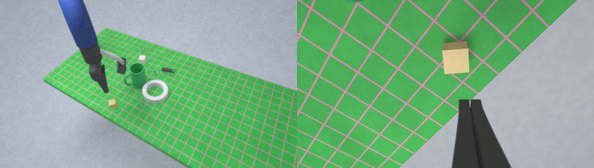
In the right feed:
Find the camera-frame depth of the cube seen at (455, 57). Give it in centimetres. approx. 19.3 centimetres
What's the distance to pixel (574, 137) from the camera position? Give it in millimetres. approx. 1342 millimetres
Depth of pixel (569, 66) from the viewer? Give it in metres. approx. 1.089 metres
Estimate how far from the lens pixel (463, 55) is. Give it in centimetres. approx. 19.1 centimetres
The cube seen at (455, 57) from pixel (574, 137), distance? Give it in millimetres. approx. 1518 millimetres
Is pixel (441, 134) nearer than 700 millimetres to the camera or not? no
